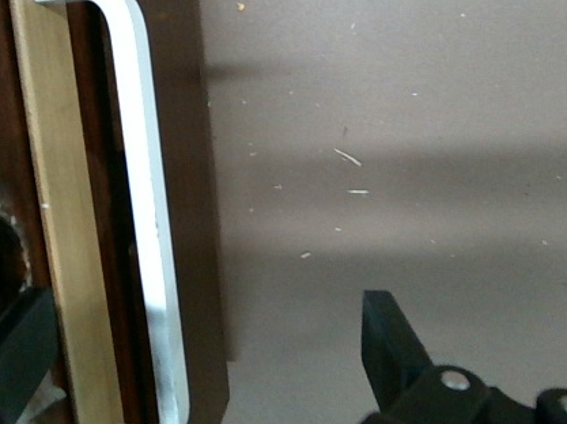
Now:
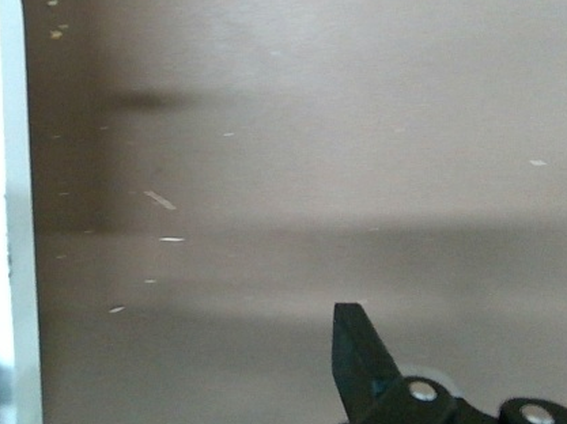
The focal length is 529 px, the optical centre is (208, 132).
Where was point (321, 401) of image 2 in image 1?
[503, 330]
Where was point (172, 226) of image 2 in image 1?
[357, 179]
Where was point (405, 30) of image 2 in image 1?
out of view
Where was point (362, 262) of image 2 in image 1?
[547, 207]
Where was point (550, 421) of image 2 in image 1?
on the gripper
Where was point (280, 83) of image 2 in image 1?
[469, 43]
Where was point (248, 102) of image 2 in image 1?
[435, 62]
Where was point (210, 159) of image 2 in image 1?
[397, 117]
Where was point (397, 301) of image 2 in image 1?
out of view
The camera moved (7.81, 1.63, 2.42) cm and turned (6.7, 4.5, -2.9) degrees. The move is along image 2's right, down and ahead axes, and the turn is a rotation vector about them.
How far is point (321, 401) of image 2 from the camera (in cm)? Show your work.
Same point in image 1: (503, 330)
Lens distortion: small
Without the rotation = (503, 330) rotated by (-6.7, -4.5, 2.9) degrees = (453, 409)
Disparity in x = 453 - 321 = 132 px
Pixels from centre = 453 - 208 = 245 px
Depth = (focal length · move right - pixels from centre · move ahead) / disparity = (529 · 7.81 - 245 · 2.42) / 132 = (4131.49 - 592.9) / 132 = 3538.59 / 132 = 26.8 cm
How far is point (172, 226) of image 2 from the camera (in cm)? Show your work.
Same point in image 1: (357, 179)
Lens distortion: small
Without the rotation = (357, 179) rotated by (-6.7, -4.5, 2.9) degrees = (311, 247)
Disparity in x = 311 - 172 = 139 px
Pixels from centre = 311 - 208 = 103 px
Depth = (focal length · move right - pixels from centre · move ahead) / disparity = (529 · 7.81 - 103 · 2.42) / 139 = (4131.49 - 249.26) / 139 = 3882.23 / 139 = 27.9 cm
